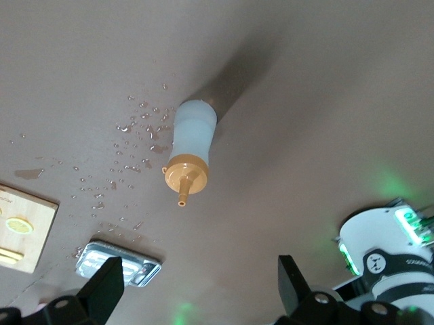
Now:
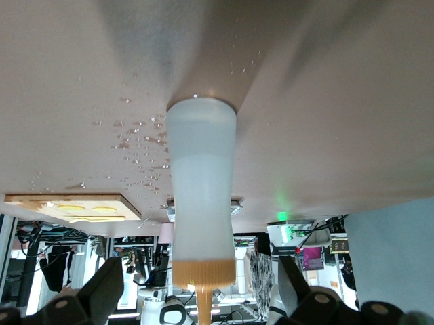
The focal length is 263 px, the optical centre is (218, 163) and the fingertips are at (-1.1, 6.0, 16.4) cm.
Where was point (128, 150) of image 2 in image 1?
[125, 135]
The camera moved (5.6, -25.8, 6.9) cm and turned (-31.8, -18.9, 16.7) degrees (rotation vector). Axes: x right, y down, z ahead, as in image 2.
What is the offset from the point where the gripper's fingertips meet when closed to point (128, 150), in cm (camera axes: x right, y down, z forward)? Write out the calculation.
Same point in image 1: (125, 135)
Lens distortion: small
Corrected for the turn = (125, 135) rotated by (31.8, 18.9, -16.7) degrees = (178, -9)
Disparity in y = -9 − 150 = -159 px
Pixels from centre = -9 − 163 = -172 px
Depth = (focal length × move down − pixels from centre × move ahead) / disparity = (263 × (-25.8) − (-172) × 6.9) / (-159) = (-6785.4 − (-1186.8)) / (-159) = -5598.6 / (-159) = 35.2 cm
Right of the camera = (x − centre x) × depth / focal length = (128 − 218) × 35.2 / 263 = -12.0 cm
Down from the camera = (y − centre y) × depth / focal length = (150 − 163) × 35.2 / 263 = -1.7 cm
From the fingertips = (right, down, depth) − fingertips = (-12.0, -1.7, 35.2) − (-1.1, 6.0, 16.4) = (-10.9, -7.7, 18.8) cm
Would closing now pinch that exact spot? no
